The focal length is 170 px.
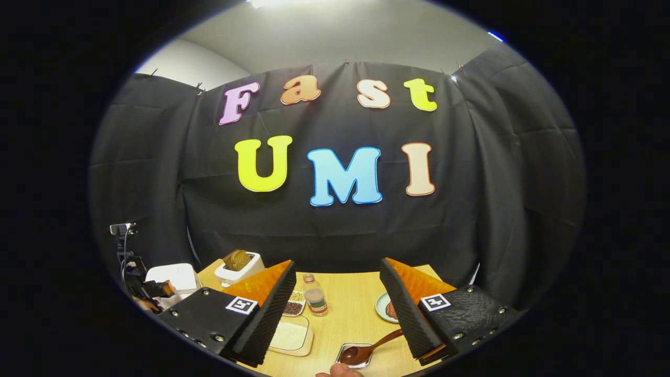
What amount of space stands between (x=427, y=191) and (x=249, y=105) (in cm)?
112.7

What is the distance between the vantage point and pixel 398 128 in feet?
2.52

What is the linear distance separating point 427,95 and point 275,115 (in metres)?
0.91

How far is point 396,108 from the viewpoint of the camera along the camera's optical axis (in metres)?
0.77

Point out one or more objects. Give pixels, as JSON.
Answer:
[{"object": "stand", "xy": [123, 230]}, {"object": "small rectangular holder", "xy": [343, 348]}, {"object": "cooker", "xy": [172, 276]}, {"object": "brown wooden spoon", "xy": [366, 350]}]

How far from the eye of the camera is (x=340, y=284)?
1.969 ft

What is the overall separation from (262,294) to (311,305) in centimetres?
43.9

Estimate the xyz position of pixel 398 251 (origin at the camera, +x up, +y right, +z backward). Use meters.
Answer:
(-0.349, 0.317, -0.776)

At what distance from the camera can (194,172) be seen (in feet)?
2.50

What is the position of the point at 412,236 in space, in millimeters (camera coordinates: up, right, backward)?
(-257, 385, -767)

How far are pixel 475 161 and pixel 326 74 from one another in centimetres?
103.7

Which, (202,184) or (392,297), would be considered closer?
(392,297)

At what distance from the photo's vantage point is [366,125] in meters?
0.78

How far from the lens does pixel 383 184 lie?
778 mm

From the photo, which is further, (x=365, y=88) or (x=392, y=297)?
(x=365, y=88)

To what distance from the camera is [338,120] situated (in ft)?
2.56

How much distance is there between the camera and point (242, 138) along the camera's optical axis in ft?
2.56
